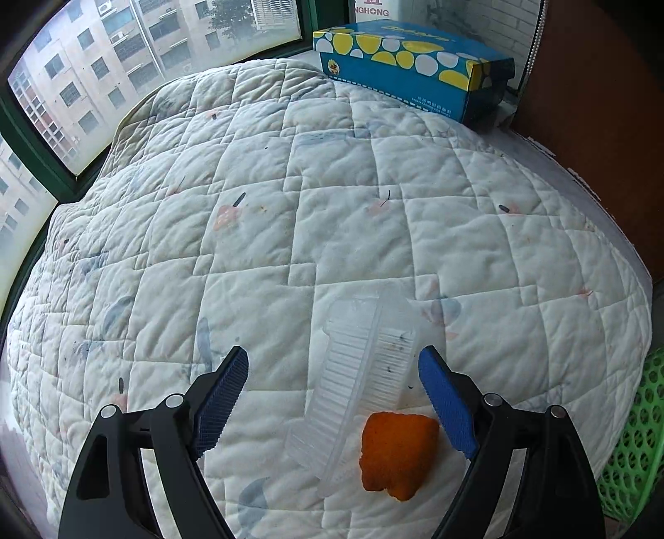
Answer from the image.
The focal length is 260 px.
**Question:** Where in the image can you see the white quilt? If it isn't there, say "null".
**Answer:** (257, 232)

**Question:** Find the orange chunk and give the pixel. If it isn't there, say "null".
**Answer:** (396, 454)

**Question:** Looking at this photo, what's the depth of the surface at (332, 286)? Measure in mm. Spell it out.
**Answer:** One hundred fifty-two millimetres.

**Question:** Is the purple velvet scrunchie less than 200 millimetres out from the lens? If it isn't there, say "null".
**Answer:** null

